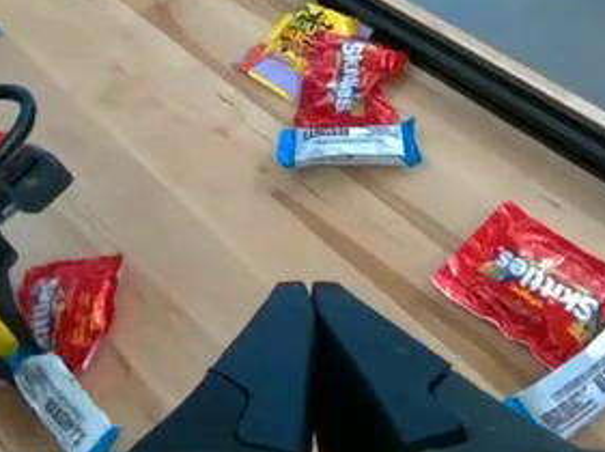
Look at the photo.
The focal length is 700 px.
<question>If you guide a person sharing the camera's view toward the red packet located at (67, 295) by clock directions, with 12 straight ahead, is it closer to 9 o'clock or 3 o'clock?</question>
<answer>9 o'clock</answer>
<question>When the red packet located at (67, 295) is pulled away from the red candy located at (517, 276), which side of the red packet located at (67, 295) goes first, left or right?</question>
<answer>left</answer>
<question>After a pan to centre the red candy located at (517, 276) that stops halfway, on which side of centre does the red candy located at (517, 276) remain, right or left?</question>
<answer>right</answer>
